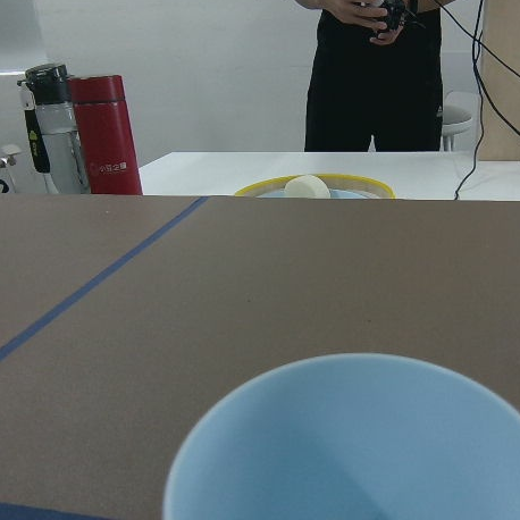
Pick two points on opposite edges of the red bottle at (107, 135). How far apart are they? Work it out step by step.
Actual size ≈ 6.0 cm
Edges: (81, 140), (130, 131)
Apparent size = √((130 − 81)² + (140 − 131)²) = 50 px
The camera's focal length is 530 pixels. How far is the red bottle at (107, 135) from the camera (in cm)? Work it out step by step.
Distance from the camera = focal length × actual size / apparent size = 530 × 6.0 / 50 = 63.6 cm
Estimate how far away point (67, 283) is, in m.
0.396
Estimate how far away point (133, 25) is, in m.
2.372
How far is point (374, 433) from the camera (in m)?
0.146
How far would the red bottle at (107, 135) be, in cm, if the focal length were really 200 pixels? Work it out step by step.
Distance from the camera = focal length × actual size / apparent size = 200 × 6.0 / 50 = 24.0 cm
